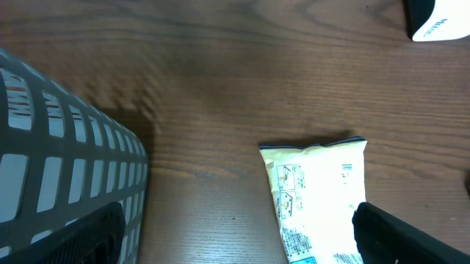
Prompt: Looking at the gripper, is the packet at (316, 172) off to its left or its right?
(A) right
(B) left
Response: (A) right

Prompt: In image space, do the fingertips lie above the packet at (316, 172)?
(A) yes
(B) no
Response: (B) no

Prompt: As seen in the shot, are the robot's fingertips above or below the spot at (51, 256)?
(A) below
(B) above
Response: (B) above

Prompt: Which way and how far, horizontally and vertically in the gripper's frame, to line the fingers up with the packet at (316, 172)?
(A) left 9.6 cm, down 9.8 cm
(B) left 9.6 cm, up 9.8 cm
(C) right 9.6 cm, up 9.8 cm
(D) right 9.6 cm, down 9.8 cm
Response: (D) right 9.6 cm, down 9.8 cm

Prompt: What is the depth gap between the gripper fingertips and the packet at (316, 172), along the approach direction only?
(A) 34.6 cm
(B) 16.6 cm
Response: (B) 16.6 cm

